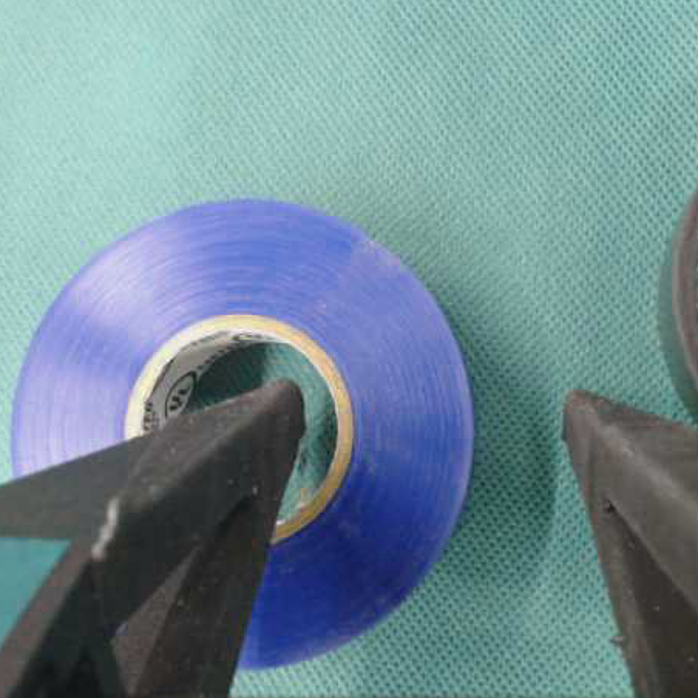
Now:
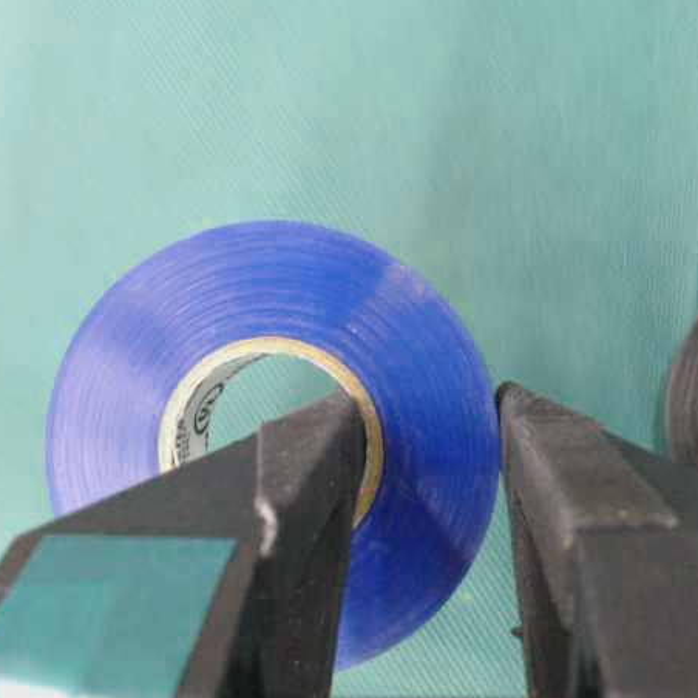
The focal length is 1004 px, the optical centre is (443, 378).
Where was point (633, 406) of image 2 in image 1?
[634, 278]
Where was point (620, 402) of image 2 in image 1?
[618, 273]
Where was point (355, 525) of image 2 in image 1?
moved
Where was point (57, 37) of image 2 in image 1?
out of view
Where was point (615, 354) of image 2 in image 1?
[611, 215]
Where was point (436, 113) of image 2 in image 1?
out of view
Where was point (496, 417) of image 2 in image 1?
moved
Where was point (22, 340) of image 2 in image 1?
out of view
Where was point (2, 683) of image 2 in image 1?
moved
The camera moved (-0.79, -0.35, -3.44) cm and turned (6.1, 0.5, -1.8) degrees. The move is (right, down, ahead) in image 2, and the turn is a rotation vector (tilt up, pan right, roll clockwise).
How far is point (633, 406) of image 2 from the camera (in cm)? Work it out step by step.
Match in image 1: (634, 278)
Lens distortion: small
Corrected for the turn = (634, 278) rotated by (-6.1, -0.5, 1.8) degrees = (625, 391)
Parallax in y = 391 - 406 = -15 px
Pixels from centre = 391 - 378 = 13 px
Depth = (focal length · move down - pixels from centre · move ahead) / parallax = (1004 · (-0.35) - 13 · (-3.44)) / (-15) = (-351.4 - (-44.72)) / (-15) = -306.68 / (-15) = 20.4 cm
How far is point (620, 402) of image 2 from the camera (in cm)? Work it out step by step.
Match in image 1: (618, 273)
Lens distortion: small
Corrected for the turn = (618, 273) rotated by (-6.1, -0.5, 1.8) degrees = (610, 386)
Parallax in y = 386 - 402 = -16 px
Pixels from centre = 386 - 378 = 8 px
Depth = (focal length · move down - pixels from centre · move ahead) / parallax = (1004 · (-0.35) - 8 · (-3.44)) / (-16) = (-351.4 - (-27.52)) / (-16) = -323.88 / (-16) = 20.2 cm
